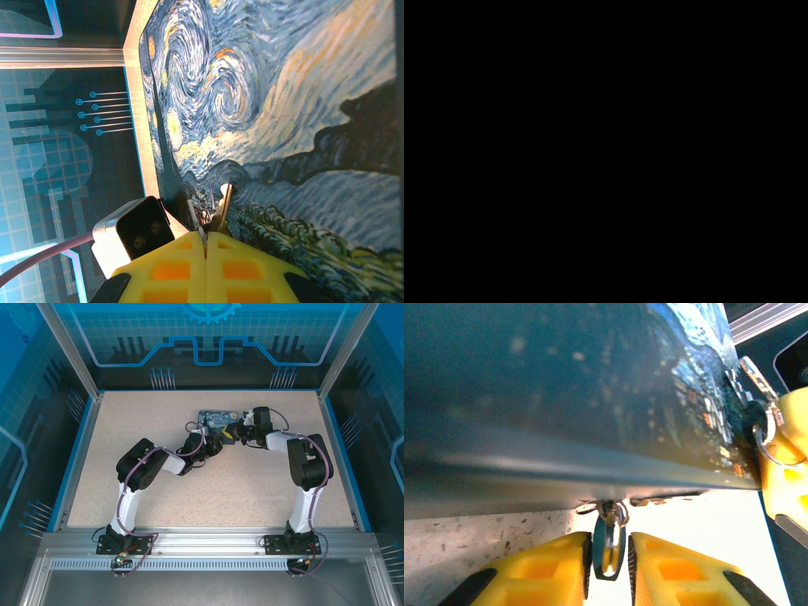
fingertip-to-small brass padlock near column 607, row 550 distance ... 1.9 cm
